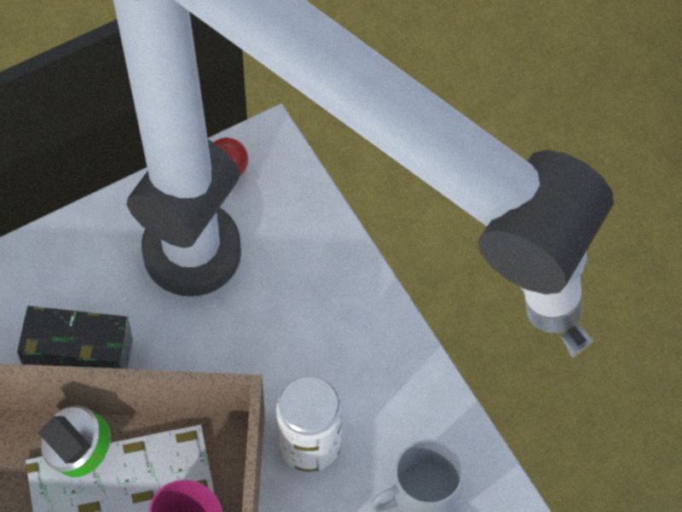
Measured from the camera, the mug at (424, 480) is 224 centimetres away.
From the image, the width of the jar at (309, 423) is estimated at 8 centimetres.
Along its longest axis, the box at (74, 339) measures 14 centimetres.
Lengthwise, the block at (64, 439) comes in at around 6 centimetres.
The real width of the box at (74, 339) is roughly 7 centimetres.
